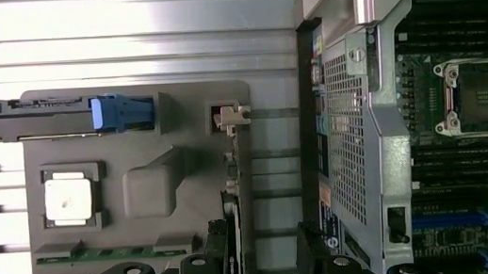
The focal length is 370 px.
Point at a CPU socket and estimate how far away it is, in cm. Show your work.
Pixel: (487, 104)
Edge pixels: (482, 58), (485, 135)
Size in pixels = sqrt((485 - 482)^2 + (135 - 58)^2) = 77 px
True size: about 7.4 cm
Distance from the camera = focal length * true size / size in pixels = 370 * 7.4 / 77 = 35.6 cm
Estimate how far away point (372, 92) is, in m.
0.213
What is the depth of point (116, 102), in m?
0.221
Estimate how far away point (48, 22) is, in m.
0.359
